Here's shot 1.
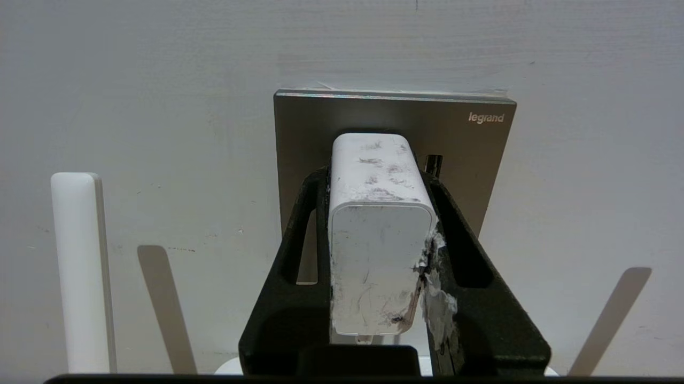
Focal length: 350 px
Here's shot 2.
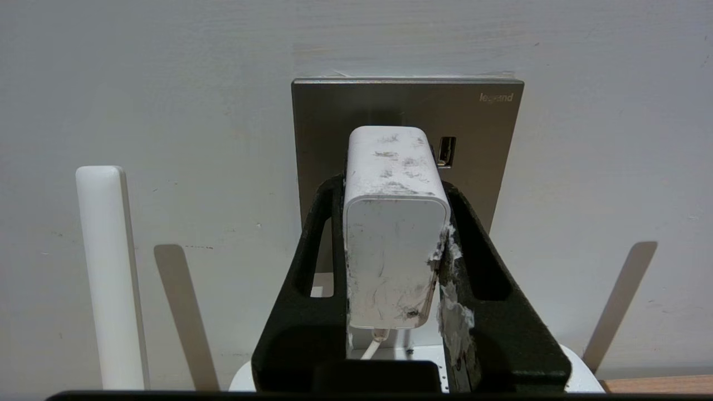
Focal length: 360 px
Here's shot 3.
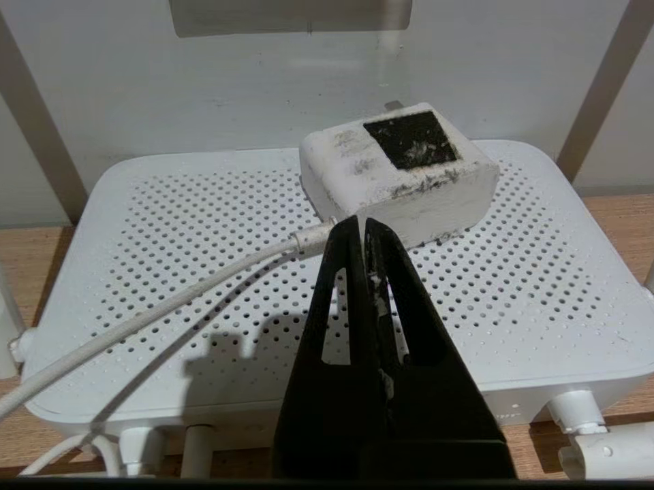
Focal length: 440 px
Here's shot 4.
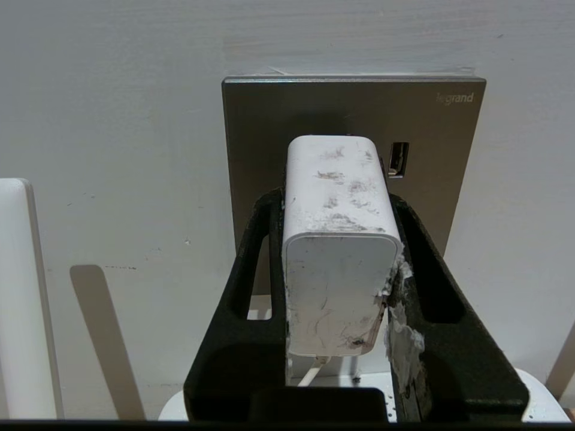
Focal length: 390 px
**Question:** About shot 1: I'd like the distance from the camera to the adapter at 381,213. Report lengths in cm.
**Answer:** Around 8.4 cm.

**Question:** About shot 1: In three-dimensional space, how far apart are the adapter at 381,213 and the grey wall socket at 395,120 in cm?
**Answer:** About 4.5 cm.

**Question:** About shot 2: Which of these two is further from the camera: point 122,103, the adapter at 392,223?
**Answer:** Probably point 122,103.

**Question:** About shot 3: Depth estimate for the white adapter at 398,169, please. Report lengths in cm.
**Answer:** Approximately 14.9 cm.

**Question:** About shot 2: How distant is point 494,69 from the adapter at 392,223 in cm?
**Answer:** Looks like 7.7 cm.

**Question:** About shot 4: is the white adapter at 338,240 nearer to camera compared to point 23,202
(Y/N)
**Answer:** Y

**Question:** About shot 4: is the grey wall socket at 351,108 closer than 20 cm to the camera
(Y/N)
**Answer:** Y

